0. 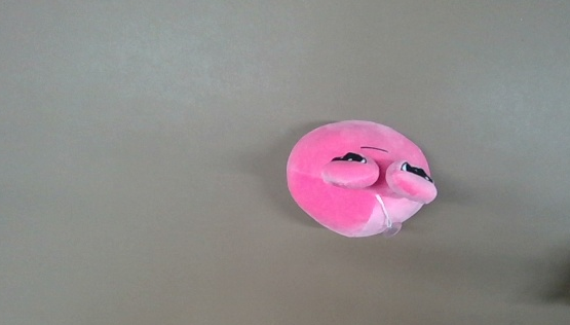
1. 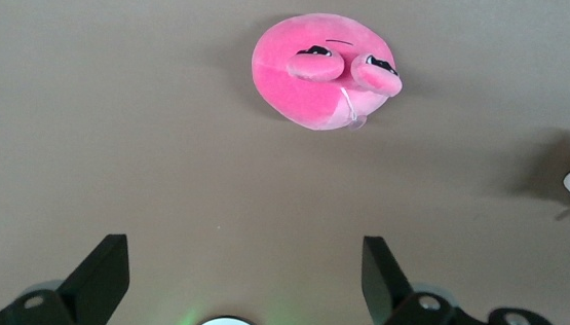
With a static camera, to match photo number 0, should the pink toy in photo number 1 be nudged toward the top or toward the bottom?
toward the bottom
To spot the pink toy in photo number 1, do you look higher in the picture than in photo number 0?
yes
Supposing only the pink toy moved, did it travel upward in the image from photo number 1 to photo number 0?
no
